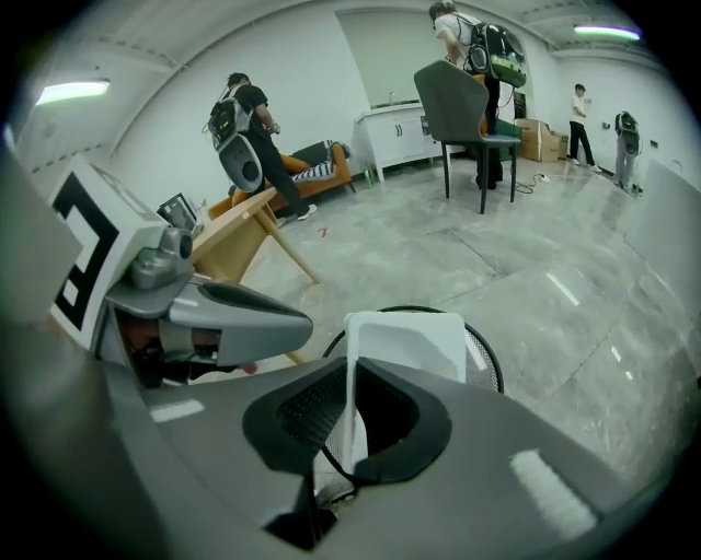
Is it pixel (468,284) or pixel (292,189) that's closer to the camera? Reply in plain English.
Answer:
Pixel (468,284), I think.
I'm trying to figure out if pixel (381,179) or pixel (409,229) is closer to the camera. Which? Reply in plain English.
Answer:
pixel (409,229)
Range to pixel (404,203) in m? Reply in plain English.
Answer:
I'd say 1.12 m.
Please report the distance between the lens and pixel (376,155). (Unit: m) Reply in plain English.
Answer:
About 1.55 m.
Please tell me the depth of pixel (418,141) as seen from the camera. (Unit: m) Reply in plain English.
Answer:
Maybe 1.47 m.
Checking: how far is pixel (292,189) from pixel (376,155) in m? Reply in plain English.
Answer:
The distance is about 0.98 m.
